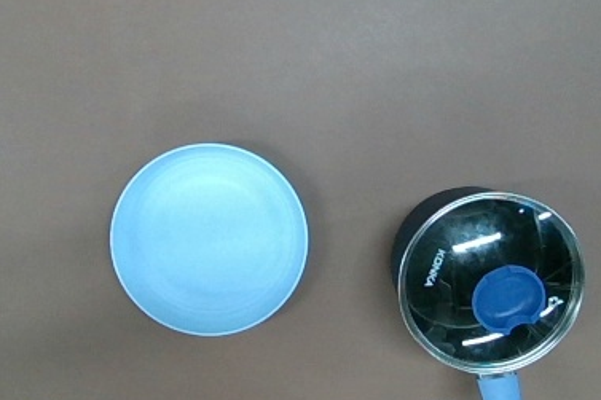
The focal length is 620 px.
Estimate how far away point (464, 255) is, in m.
0.55
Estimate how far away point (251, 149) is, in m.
0.64
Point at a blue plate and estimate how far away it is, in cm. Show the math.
Position in the image: (209, 222)
Endpoints: (110, 239), (306, 239)
Size in pixels = 306 - 110 = 196 px
Physical size ≈ 20.0 cm
Distance from the camera = focal length · physical size / size in pixels = 620 · 20.0 / 196 = 63.3 cm
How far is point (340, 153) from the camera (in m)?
0.64
